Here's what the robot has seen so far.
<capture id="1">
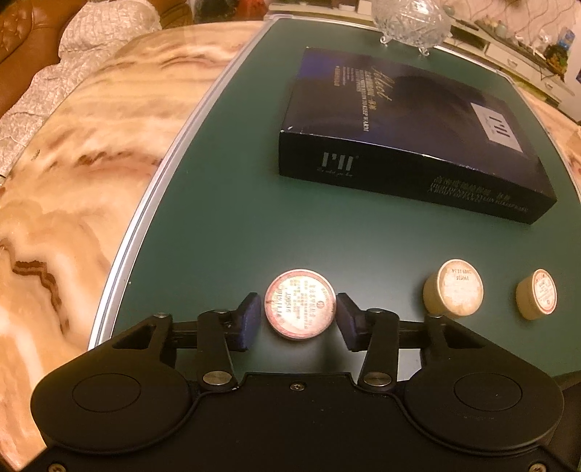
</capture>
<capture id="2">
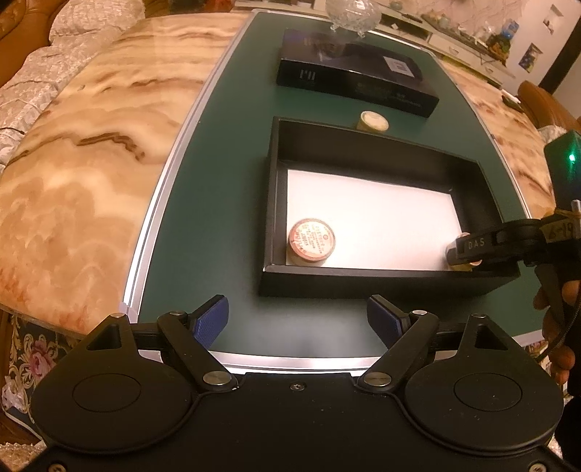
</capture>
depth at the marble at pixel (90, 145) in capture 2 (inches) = 11.2
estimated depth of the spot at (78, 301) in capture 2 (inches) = 7.6
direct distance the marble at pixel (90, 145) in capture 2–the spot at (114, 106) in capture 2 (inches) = 3.5
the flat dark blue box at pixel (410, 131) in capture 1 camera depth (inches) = 7.3
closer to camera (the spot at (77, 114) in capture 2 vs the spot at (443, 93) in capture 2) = spot at (77, 114) in capture 2
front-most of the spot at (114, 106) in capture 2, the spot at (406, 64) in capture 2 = spot at (114, 106) in capture 2
